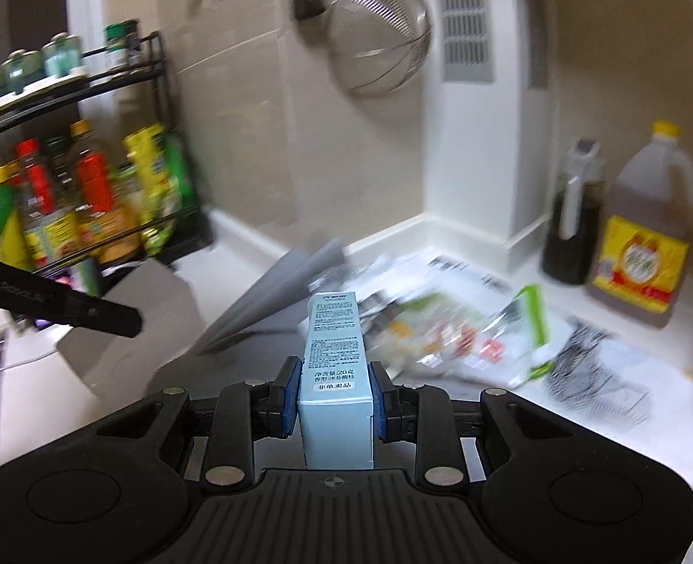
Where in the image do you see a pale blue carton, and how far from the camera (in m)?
(335, 346), 0.131 m

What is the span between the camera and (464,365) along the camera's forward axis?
318 mm

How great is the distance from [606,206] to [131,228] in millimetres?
709

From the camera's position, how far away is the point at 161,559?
0.035m

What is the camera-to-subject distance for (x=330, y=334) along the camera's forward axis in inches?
5.52

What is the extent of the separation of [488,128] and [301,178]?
24.9cm

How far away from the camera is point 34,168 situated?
418 millimetres

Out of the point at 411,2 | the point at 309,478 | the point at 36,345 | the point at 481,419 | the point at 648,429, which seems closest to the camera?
the point at 309,478

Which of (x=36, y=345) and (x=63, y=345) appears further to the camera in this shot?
(x=36, y=345)

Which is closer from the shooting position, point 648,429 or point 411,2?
point 648,429

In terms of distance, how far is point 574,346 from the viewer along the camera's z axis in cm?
34.4

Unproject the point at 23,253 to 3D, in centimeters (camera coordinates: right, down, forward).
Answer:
(-52.6, -4.6, 44.0)

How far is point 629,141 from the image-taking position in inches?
15.35

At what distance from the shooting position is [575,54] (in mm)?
391

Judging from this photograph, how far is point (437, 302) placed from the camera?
1.305ft

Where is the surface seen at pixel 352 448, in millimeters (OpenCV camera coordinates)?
(2, 49, 104)

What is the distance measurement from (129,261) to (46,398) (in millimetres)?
286

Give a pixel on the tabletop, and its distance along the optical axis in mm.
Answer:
(640, 430), 243 mm

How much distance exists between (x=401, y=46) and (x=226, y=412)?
398mm
